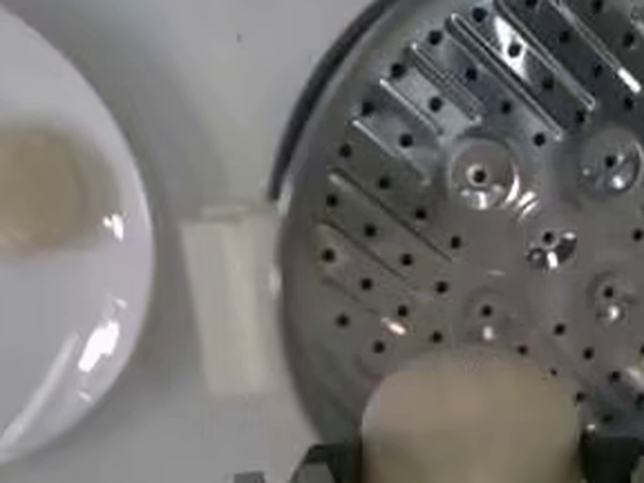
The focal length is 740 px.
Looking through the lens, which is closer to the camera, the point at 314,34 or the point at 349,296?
the point at 349,296

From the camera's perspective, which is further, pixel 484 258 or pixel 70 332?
pixel 70 332

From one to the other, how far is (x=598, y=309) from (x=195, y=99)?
28.7 centimetres

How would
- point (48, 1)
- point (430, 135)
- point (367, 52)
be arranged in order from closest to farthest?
point (367, 52) → point (430, 135) → point (48, 1)

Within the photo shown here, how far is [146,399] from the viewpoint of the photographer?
21.49 inches

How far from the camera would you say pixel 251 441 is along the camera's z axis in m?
0.561

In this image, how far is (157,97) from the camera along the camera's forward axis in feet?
1.640

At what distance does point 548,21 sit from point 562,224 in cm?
10.4

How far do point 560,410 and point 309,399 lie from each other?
0.133 m

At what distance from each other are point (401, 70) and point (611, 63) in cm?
11.0

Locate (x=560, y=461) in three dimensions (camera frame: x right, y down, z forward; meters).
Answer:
(0.075, 0.069, 0.220)

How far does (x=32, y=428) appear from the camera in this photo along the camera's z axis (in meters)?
0.521

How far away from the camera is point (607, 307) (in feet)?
1.293

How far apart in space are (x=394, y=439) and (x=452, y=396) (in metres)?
0.023

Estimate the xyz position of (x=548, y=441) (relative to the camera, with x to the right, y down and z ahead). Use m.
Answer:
(0.071, 0.063, 0.221)

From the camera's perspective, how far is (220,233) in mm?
321

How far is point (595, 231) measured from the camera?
0.384 metres

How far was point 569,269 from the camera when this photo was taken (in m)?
0.388

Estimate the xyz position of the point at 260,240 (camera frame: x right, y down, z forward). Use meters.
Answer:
(-0.024, 0.000, 0.317)

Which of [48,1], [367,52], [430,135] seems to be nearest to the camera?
[367,52]

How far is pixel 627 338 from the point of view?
1.306 feet

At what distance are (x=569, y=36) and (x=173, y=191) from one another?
27.5cm

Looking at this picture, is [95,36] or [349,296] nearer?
[349,296]
